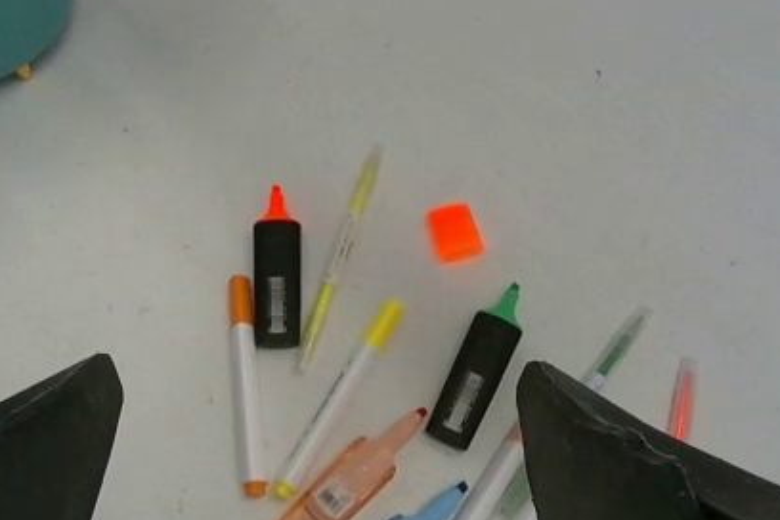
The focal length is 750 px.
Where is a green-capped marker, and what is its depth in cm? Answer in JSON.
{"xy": [494, 333], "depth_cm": 40.3}
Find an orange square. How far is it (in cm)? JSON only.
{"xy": [455, 236], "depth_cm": 43.3}
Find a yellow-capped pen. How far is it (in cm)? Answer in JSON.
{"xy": [389, 318], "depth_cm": 41.5}
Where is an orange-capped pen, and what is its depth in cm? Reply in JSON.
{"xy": [358, 475], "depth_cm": 37.6}
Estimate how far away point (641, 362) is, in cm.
41.3
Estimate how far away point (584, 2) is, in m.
0.52
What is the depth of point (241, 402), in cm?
39.8
